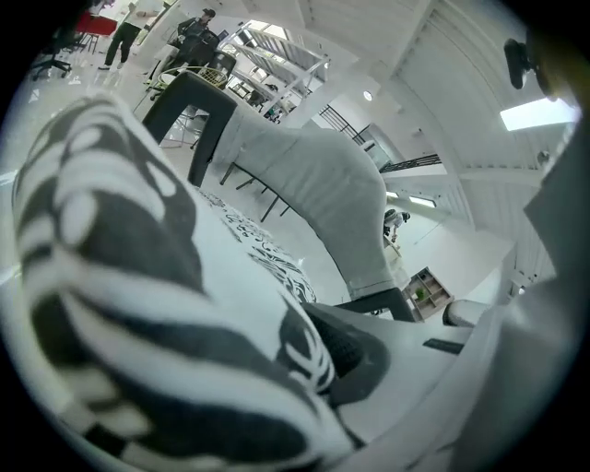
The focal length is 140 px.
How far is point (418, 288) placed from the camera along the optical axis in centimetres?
188.9

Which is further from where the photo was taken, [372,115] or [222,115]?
[372,115]

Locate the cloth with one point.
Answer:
[138, 304]

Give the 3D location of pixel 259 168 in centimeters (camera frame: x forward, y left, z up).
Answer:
(29.8, 7.9, 15.2)

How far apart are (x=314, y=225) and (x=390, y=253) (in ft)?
11.035

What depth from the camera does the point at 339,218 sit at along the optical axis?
0.367 m

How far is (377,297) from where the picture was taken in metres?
0.250

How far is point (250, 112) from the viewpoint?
7.71 inches

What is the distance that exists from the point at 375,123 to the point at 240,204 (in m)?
8.780

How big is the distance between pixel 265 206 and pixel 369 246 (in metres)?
1.292

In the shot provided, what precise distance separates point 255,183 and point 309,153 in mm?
1473

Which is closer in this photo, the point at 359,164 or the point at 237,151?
the point at 237,151

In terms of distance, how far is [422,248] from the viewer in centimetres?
254.1

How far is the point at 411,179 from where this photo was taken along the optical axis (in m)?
3.007

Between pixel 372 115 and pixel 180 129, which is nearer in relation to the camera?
pixel 180 129

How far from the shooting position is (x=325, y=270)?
66.43 inches

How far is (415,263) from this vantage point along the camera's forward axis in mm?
2458

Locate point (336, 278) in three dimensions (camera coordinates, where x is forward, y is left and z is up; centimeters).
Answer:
(177.4, -57.7, -60.4)
